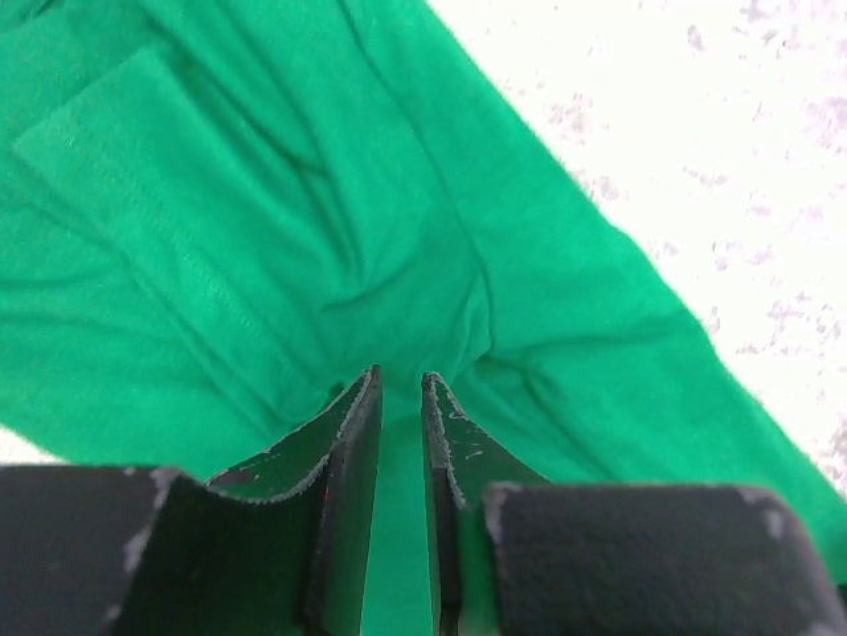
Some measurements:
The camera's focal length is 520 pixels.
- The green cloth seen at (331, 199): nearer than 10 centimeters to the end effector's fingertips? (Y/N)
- Y
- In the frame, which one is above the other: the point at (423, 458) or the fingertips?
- the fingertips
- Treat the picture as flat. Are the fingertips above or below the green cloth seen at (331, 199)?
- below
